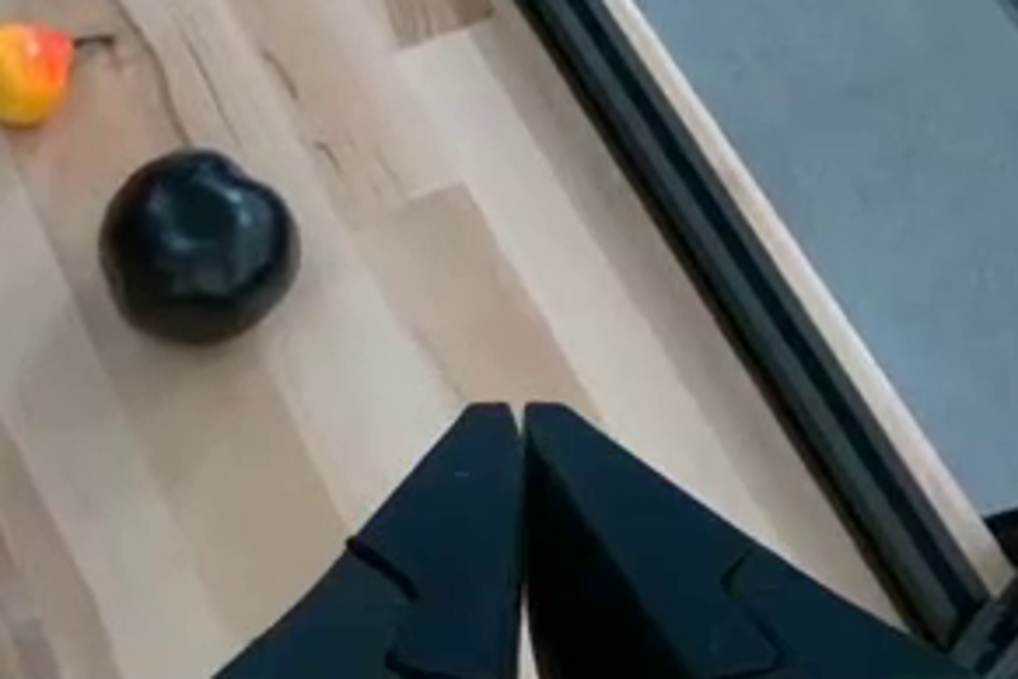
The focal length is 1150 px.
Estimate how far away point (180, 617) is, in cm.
32.3
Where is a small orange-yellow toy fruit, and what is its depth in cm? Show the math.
Pixel: (26, 54)
Edges: (19, 22), (19, 124)
Apparent size = 124 - 22 = 102 px
Physical size ≈ 3.2 cm
Depth = focal length * physical size / apparent size = 1150 * 3.2 / 102 = 36.1 cm
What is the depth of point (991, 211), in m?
1.456
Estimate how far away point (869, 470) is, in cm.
35.2
